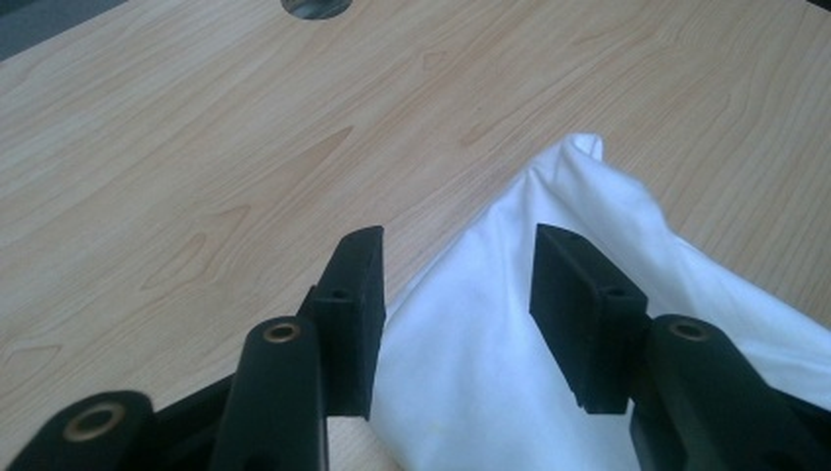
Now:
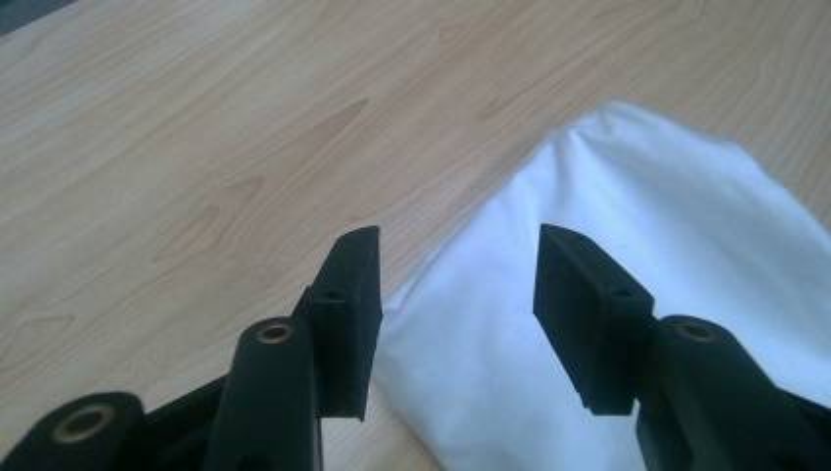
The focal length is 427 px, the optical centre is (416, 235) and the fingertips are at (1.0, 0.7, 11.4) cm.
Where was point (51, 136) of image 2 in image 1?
[42, 164]
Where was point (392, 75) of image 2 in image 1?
[377, 102]
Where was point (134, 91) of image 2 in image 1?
[124, 119]
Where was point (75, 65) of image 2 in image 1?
[66, 93]
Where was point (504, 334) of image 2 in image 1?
[483, 363]
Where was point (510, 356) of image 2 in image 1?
[487, 385]
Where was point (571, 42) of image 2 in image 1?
[551, 68]
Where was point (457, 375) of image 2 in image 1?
[438, 403]
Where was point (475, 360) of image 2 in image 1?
[455, 387]
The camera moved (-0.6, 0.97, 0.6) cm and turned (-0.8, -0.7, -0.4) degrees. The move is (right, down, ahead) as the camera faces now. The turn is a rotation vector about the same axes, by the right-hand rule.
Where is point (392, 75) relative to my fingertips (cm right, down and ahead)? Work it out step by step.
In image 1: (377, 102)
Lens distortion: small
With the camera's turn undone = (377, 102) rotated by (0.8, 0.7, 0.4) degrees = (383, 95)
Shift in y = 95 - 75 = 20 px
Pixels from centre = 95 - 235 = -140 px
Depth = (focal length * move down - pixels from centre * move ahead) / shift = (427 * 0.97 - (-140) * 0.6) / 20 = (414.19 - (-84)) / 20 = 498.19 / 20 = 24.9 cm
Right of the camera = (x - centre x) * depth / focal length = (392 - 416) * 24.9 / 427 = -1.4 cm
Down from the camera = (y - centre y) * depth / focal length = (75 - 235) * 24.9 / 427 = -9.3 cm
Offset = (right, down, depth) - fingertips = (-1.4, -9.3, 24.9) - (1.0, 0.7, 11.4) = (-2.4, -10.0, 13.5) cm
Is that point where the fingertips would close? no
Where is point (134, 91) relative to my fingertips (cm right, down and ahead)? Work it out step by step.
In image 1: (124, 119)
Lens distortion: small
With the camera's turn undone = (124, 119) rotated by (0.8, 0.7, 0.4) degrees = (131, 112)
Shift in y = 112 - 91 = 21 px
Pixels from centre = 112 - 235 = -123 px
Depth = (focal length * move down - pixels from centre * move ahead) / shift = (427 * 0.97 - (-123) * 0.6) / 21 = (414.19 - (-73.8)) / 21 = 487.99 / 21 = 23.2 cm
Right of the camera ~ -15.5 cm
Down from the camera ~ -7.9 cm
Offset = (right, down, depth) - fingertips = (-15.5, -7.9, 23.2) - (1.0, 0.7, 11.4) = (-16.5, -8.6, 11.8) cm
Is that point where the fingertips would close? no
